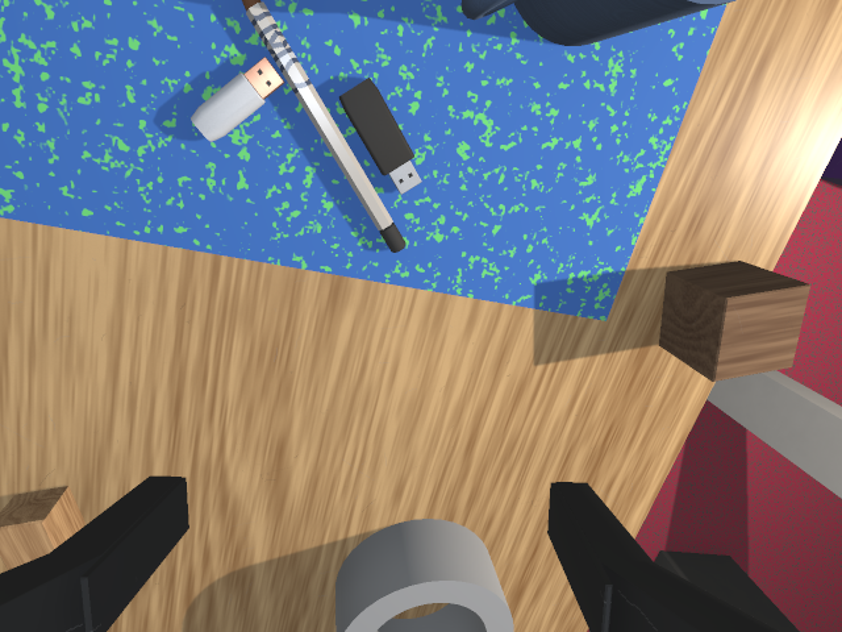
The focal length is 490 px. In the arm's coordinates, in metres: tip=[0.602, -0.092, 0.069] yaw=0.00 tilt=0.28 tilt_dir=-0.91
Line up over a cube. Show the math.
Cube: pixel (732, 319)
Spot straight below the gripper: (345, 277)
Offset right in the image ≈ 0.193 m
Offset up in the image ≈ -0.014 m
Image right, in the arm's axes = (cos(yaw), sin(yaw)) = (cos(0.00), sin(0.00)) = (1.000, 0.000)
Image up, in the arm's axes = (-sin(yaw), cos(yaw)) = (0.000, 1.000)
Move = offset right × image right + offset up × image up = 0.193 × (1.000, 0.000) + (-0.014) × (0.000, 1.000) = (0.193, -0.014) m
Target = tip + move = (0.602, -0.092) + (0.193, -0.014) = (0.795, -0.106) m
Distance to move = √(0.193² + (-0.014)²) = 0.194 m
Lined up already (within 0.02 m)? 0.194 ≥ 0.02, so no
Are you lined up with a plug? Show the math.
Plug: pixel (380, 134)
Spot straight below the gripper: (345, 277)
Offset right in the image ≈ 0.019 m
Offset up in the image ≈ 0.071 m
Image right, in the arm's axes = (cos(yaw), sin(yaw)) = (cos(0.00), sin(0.00)) = (1.000, 0.000)
Image up, in the arm's axes = (-sin(yaw), cos(yaw)) = (0.000, 1.000)
Move = offset right × image right + offset up × image up = 0.019 × (1.000, 0.000) + 0.071 × (0.000, 1.000) = (0.019, 0.071) m
Target = tip + move = (0.602, -0.092) + (0.019, 0.071) = (0.621, -0.021) m
Distance to move = √(0.019² + 0.071²) = 0.073 m
Lined up (within 0.02 m)? 0.073 ≥ 0.02, so no
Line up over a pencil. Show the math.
Pencil: pixel (322, 121)
Spot straight below the gripper: (345, 277)
Offset right in the image ≈ -0.007 m
Offset up in the image ≈ 0.076 m
Image right, in the arm's axes = (cos(yaw), sin(yaw)) = (cos(0.00), sin(0.00)) = (1.000, 0.000)
Image up, in the arm's axes = (-sin(yaw), cos(yaw)) = (0.000, 1.000)
Move = offset right × image right + offset up × image up = -0.007 × (1.000, 0.000) + 0.076 × (0.000, 1.000) = (-0.007, 0.076) m
Target = tip + move = (0.602, -0.092) + (-0.007, 0.076) = (0.595, -0.016) m
Distance to move = √((-0.007)² + 0.076²) = 0.076 m
Lined up already (within 0.02 m)? 0.076 ≥ 0.02, so no
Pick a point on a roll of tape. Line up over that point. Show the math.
Roll of tape: pixel (420, 577)
Spot straight below the gripper: (345, 277)
Offset right in the image ≈ 0.035 m
Offset up in the image ≈ -0.169 m
Image right, in the arm's axes = (cos(yaw), sin(yaw)) = (cos(0.00), sin(0.00)) = (1.000, 0.000)
Image up, in the arm's axes = (-sin(yaw), cos(yaw)) = (0.000, 1.000)
Move = offset right × image right + offset up × image up = 0.035 × (1.000, 0.000) + (-0.169) × (0.000, 1.000) = (0.035, -0.169) m
Target = tip + move = (0.602, -0.092) + (0.035, -0.169) = (0.637, -0.261) m
Distance to move = √(0.035² + (-0.169)²) = 0.173 m
Lined up already (within 0.02 m)? 0.173 ≥ 0.02, so no
